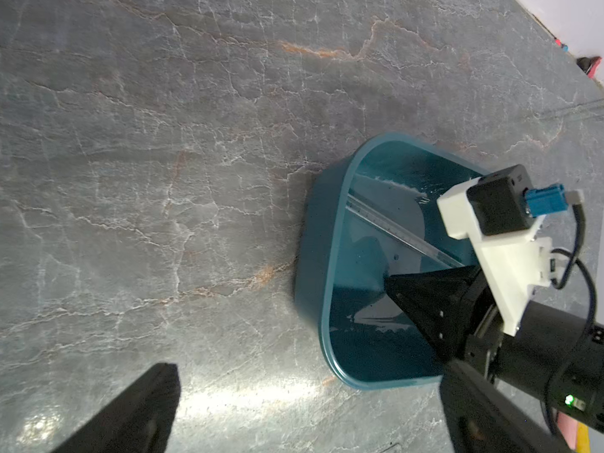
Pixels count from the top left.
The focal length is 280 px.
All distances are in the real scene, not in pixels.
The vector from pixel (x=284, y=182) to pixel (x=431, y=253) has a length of 18.4 centimetres.
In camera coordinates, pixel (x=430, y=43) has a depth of 29.3 centimetres.
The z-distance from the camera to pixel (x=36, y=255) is 15.9 centimetres.
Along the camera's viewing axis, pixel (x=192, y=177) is 19.3 centimetres out.
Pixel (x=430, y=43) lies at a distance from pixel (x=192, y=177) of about 27.6 centimetres.
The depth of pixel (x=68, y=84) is 16.0 centimetres.
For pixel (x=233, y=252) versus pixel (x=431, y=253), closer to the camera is pixel (x=233, y=252).
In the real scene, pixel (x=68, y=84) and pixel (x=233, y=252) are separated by 13.4 centimetres, point to point.
